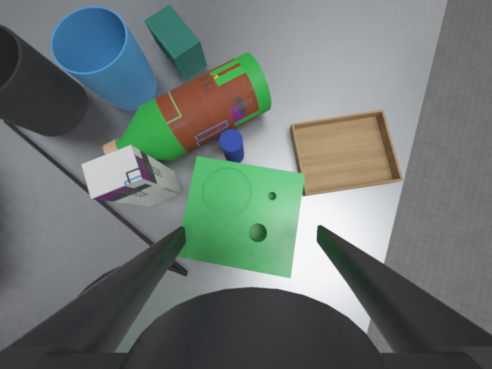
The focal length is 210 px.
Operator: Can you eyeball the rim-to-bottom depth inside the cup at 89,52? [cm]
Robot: 7.0 cm
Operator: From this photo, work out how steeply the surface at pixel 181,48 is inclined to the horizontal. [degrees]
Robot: 0 deg
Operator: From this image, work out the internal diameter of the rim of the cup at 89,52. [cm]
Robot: 7.2 cm
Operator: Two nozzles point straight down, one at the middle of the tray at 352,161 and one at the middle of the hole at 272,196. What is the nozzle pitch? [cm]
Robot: 10.1 cm
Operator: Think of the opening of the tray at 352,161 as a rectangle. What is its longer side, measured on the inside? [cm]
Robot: 10.3 cm
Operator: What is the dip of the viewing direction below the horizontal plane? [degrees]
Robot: 81 deg
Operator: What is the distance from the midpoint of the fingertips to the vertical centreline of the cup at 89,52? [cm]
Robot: 24.0 cm
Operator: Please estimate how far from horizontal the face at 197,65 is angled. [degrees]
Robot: 90 deg
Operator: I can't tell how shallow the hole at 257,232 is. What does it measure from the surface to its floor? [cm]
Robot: 3.0 cm
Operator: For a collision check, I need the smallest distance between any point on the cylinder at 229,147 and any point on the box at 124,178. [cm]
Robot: 6.4 cm
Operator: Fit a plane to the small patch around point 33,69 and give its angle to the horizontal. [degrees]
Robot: 90 deg
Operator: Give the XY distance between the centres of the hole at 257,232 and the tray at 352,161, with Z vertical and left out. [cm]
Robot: 13.5 cm
